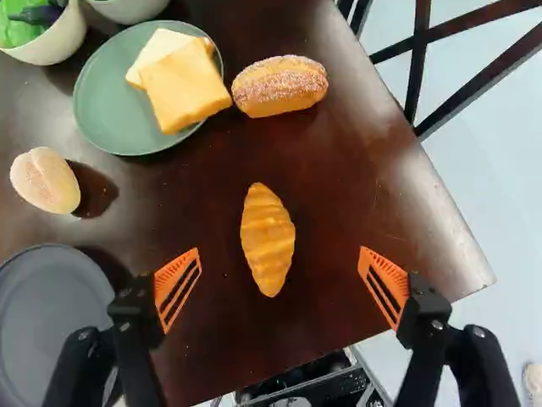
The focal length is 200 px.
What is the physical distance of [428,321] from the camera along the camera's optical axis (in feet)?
0.348

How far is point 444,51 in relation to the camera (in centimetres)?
108.8

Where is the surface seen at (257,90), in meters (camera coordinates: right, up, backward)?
(-0.030, 0.160, -0.267)

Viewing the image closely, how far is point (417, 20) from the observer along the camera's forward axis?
1.364 feet

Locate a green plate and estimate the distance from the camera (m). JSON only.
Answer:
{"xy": [110, 102], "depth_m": 0.324}

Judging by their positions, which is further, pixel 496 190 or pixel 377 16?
pixel 377 16

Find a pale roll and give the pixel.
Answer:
(45, 179)

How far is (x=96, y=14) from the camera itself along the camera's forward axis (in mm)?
376

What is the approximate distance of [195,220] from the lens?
287 millimetres

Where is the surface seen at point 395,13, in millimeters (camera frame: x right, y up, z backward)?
(715, 1219, -1219)

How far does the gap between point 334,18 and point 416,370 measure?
479 millimetres

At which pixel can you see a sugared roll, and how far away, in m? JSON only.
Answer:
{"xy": [280, 85], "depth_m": 0.262}

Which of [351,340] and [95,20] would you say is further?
[95,20]

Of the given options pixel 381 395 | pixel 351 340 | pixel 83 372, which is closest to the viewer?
pixel 83 372

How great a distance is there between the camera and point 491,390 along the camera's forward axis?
0.247ft

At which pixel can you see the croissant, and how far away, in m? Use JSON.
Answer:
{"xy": [268, 239], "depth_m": 0.233}

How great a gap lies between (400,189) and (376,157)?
0.057m

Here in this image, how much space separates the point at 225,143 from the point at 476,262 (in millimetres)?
378

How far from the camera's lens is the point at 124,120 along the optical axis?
12.56 inches

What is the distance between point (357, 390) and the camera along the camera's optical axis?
1.694ft

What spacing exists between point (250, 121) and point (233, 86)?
52 millimetres
